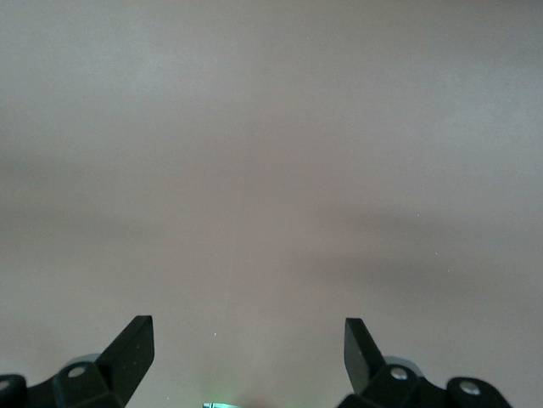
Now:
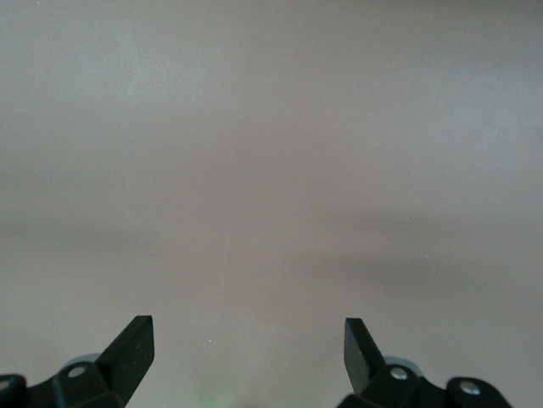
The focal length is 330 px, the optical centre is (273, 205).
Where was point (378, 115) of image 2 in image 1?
[393, 109]
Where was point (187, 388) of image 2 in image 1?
[191, 381]
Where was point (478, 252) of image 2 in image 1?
[490, 251]
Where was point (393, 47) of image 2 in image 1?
[410, 39]
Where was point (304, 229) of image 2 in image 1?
[313, 223]
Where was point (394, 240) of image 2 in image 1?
[405, 237]
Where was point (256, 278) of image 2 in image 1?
[263, 272]
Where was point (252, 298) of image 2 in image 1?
[258, 292]
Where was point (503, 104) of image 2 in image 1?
[521, 100]
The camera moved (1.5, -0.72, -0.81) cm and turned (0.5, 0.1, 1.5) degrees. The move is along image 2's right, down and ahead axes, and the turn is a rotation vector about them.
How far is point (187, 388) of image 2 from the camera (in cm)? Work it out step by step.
Match in image 1: (191, 381)
Lens distortion: small
Without the rotation = (191, 381) rotated by (-0.5, -0.1, -1.5) degrees = (195, 387)
Parallax in x = 195 - 187 = 8 px, too small to triangulate
Depth ≈ 65.4 cm
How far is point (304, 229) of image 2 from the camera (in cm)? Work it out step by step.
Match in image 1: (313, 223)
Lens distortion: small
Without the rotation = (313, 223) rotated by (-0.5, -0.1, -1.5) degrees = (313, 225)
Parallax in x = 313 - 304 = 9 px, too small to triangulate
Depth ≈ 57.1 cm
